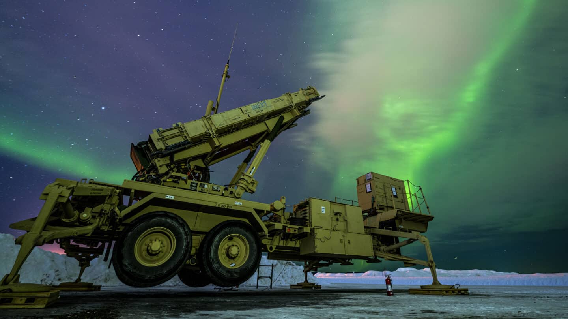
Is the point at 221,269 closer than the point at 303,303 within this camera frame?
No

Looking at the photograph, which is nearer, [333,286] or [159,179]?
[159,179]

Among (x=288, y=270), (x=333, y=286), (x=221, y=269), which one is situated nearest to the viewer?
(x=221, y=269)

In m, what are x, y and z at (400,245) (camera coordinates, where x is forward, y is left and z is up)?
(10.61, -4.99, -3.70)

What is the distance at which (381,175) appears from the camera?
12.5 m

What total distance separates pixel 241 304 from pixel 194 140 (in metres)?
4.88

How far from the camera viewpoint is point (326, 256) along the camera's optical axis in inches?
369

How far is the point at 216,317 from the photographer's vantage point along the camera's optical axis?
3.06 metres

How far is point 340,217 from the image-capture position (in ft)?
31.2

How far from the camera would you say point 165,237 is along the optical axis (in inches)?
233

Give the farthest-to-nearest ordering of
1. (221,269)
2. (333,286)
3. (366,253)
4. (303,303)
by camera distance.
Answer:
(333,286) > (366,253) > (221,269) > (303,303)

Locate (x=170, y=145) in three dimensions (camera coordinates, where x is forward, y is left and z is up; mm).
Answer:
(7238, 3324, 422)

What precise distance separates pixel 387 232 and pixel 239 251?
6.66 m

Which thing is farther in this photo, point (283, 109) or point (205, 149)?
point (283, 109)

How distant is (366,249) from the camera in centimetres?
958

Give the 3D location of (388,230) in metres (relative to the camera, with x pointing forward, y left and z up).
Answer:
(10.62, -4.49, -3.05)

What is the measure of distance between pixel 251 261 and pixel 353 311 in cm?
343

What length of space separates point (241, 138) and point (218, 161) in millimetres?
1234

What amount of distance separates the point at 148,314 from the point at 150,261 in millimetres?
2546

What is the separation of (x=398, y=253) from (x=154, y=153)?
10773mm

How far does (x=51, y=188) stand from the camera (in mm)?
4832

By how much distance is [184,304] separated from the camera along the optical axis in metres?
4.52

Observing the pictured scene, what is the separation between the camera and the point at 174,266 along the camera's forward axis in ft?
18.7
